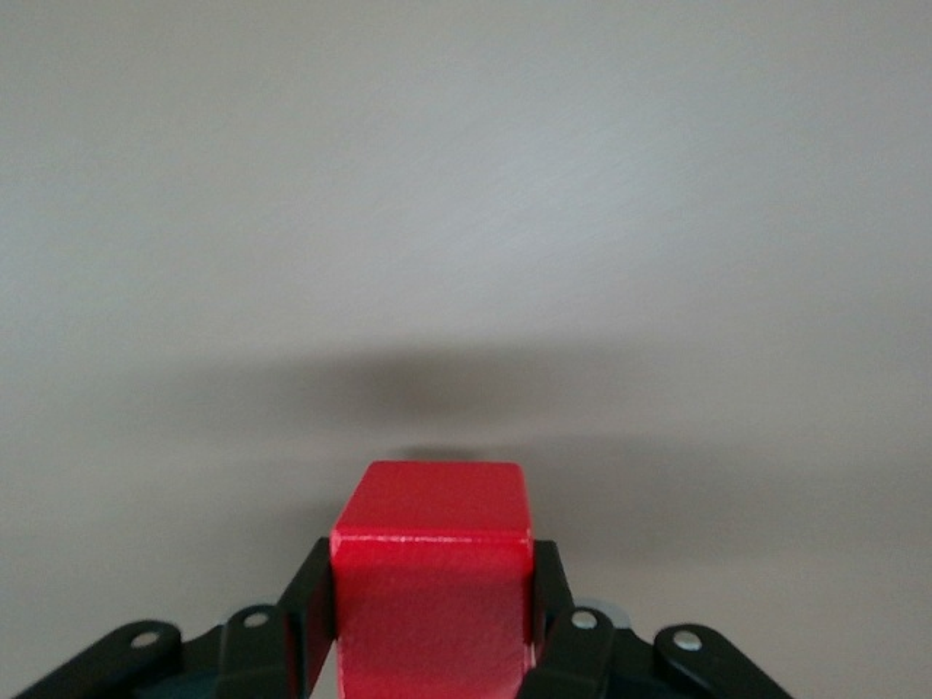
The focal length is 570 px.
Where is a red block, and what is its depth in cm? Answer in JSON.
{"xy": [431, 545], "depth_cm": 13.7}
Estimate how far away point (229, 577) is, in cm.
23.3
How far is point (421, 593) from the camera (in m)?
0.139
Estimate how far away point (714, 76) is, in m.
0.206
